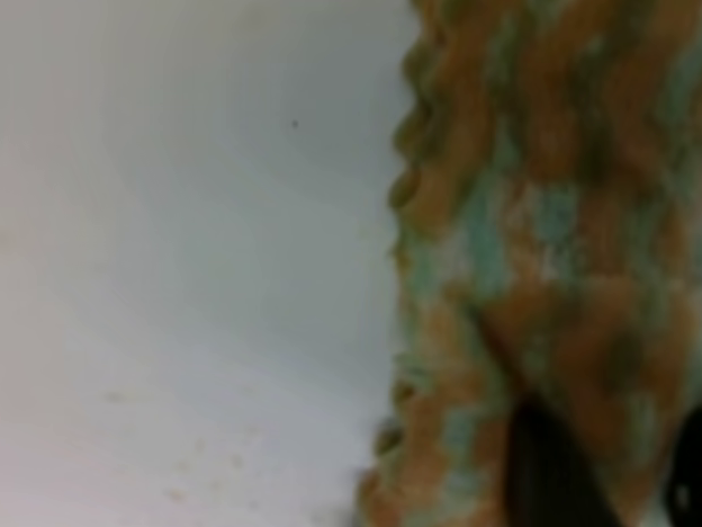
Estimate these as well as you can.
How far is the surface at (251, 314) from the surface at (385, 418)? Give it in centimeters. ~3.1 centimeters
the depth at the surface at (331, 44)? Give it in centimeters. ~11.5 centimeters
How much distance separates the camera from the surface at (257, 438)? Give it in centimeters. ~12.7 centimeters
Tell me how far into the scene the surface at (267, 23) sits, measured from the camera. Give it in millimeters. ~115 millimeters
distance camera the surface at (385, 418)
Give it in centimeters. ~12.3 centimeters
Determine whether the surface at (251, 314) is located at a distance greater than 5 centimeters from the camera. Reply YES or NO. YES
